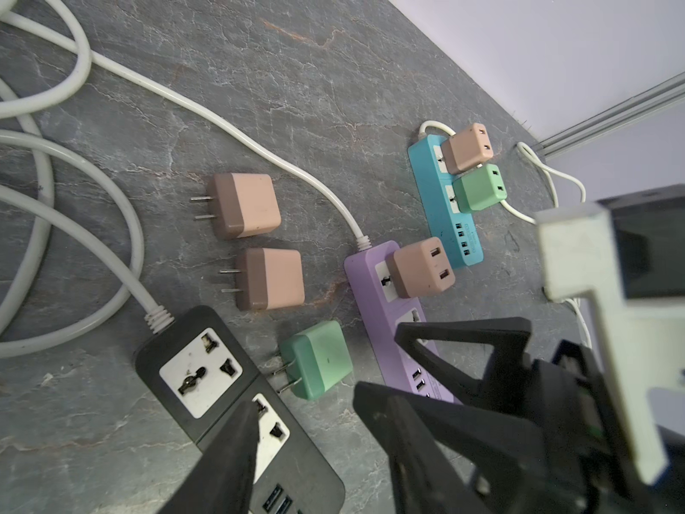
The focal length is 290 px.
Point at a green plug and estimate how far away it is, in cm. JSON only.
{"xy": [313, 352], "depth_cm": 21.2}
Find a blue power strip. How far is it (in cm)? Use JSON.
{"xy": [450, 223], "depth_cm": 34.6}
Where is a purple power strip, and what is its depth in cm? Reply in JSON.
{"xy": [385, 309], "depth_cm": 25.4}
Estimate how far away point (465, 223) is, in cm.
35.8
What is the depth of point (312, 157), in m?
0.289
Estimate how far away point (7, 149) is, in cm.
16.5
